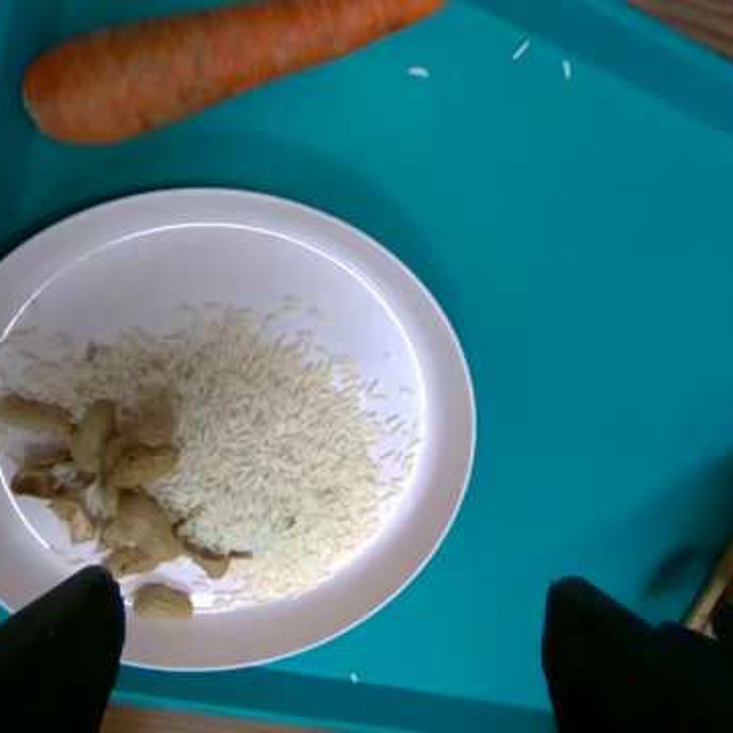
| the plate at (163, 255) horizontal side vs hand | left |
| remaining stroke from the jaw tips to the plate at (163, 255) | 13.8 centimetres |
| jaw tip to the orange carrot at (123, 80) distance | 14.5 centimetres |
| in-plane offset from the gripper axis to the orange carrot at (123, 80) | 5.5 centimetres to the left, 6.4 centimetres up |
